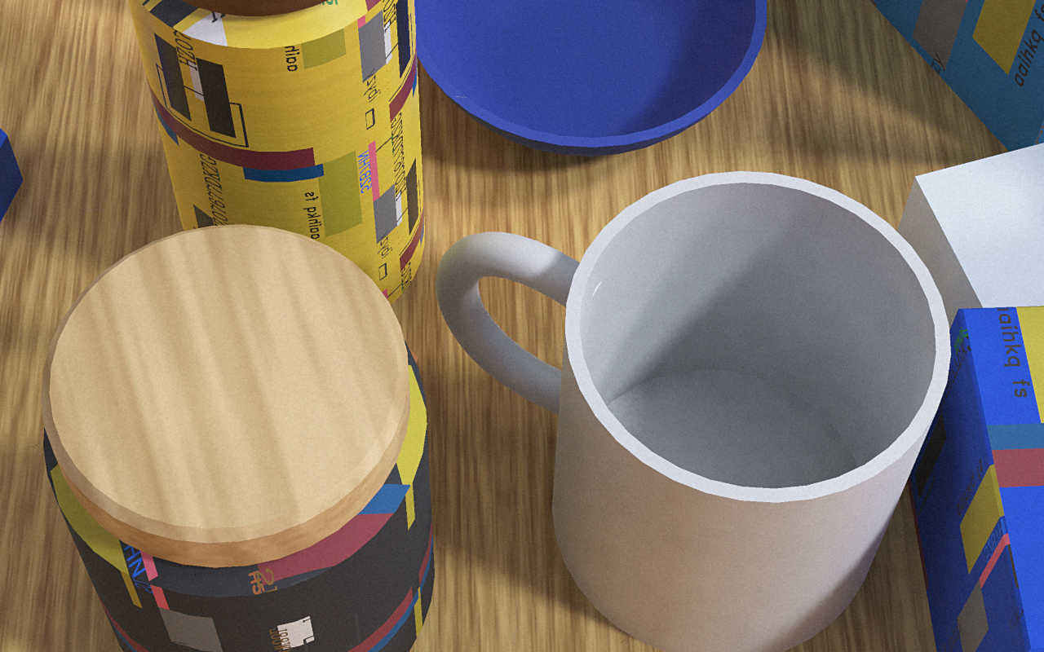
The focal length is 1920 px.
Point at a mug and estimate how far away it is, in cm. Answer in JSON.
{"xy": [726, 388], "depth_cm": 47.9}
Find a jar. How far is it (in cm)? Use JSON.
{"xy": [242, 448], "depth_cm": 35.9}
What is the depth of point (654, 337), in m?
0.461
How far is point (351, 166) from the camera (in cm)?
42.8
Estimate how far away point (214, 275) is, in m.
0.379
